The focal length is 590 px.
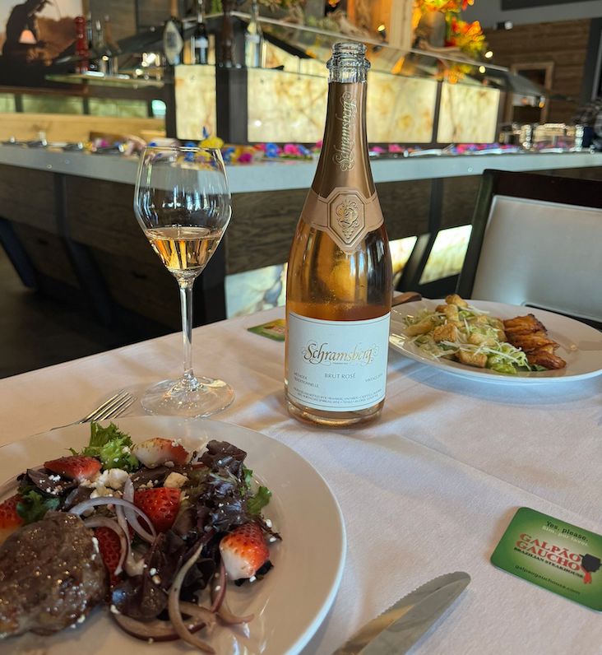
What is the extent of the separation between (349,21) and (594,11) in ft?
19.5

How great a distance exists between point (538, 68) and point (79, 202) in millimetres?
8826

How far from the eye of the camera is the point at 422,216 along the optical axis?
313 centimetres

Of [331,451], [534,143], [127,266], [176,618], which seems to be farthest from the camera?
[534,143]

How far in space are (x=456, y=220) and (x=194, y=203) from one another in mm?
2923

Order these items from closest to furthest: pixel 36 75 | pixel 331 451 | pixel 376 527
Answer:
pixel 376 527
pixel 331 451
pixel 36 75

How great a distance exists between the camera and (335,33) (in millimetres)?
3918

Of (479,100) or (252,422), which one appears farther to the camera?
(479,100)

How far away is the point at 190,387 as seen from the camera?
0.72 metres

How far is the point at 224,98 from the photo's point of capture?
3.16m

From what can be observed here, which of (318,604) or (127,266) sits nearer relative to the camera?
(318,604)

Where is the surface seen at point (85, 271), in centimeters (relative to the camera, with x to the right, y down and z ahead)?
(-114, -29, 309)

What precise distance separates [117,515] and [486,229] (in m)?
1.26

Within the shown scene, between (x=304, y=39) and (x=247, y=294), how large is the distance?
203 cm

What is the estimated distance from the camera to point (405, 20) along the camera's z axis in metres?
4.79

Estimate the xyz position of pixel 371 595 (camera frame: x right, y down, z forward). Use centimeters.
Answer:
(5, 19, 41)

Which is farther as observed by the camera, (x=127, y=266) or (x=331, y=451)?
(x=127, y=266)

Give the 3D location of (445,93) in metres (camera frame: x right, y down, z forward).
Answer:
(1.11, -1.79, 4.50)

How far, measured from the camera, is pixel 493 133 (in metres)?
5.13

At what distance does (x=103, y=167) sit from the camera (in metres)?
2.49

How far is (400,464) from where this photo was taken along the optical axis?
58cm

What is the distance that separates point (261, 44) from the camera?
11.2 ft

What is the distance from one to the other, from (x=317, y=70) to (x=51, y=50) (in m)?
3.33
